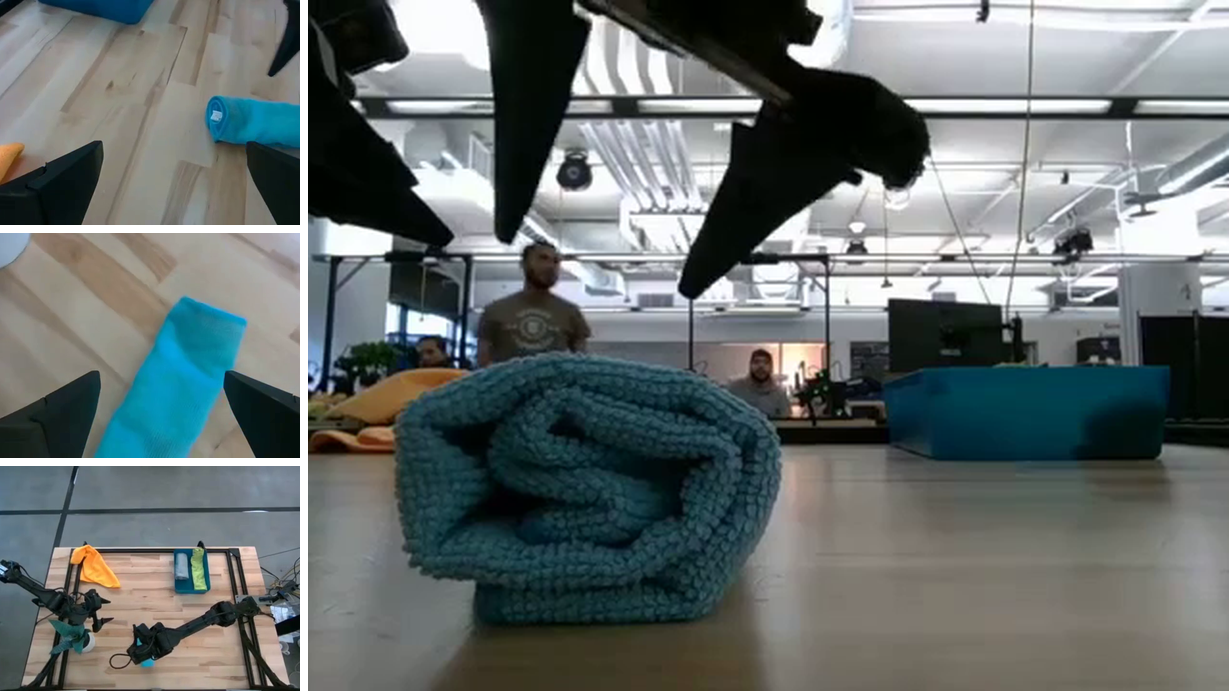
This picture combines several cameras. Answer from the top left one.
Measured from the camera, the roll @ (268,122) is twenty-five centimetres away.
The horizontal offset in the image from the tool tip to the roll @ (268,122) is thirteen centimetres right.
